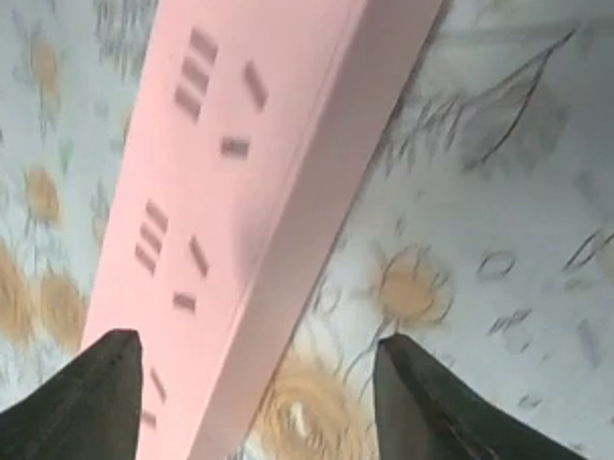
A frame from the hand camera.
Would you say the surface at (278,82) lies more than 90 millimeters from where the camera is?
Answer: yes
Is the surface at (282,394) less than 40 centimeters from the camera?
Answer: yes
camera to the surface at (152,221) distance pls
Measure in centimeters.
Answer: 18.8
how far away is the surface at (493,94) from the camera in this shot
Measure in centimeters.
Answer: 15.7
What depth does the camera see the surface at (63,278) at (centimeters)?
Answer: 27.8
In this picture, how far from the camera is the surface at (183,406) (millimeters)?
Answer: 204
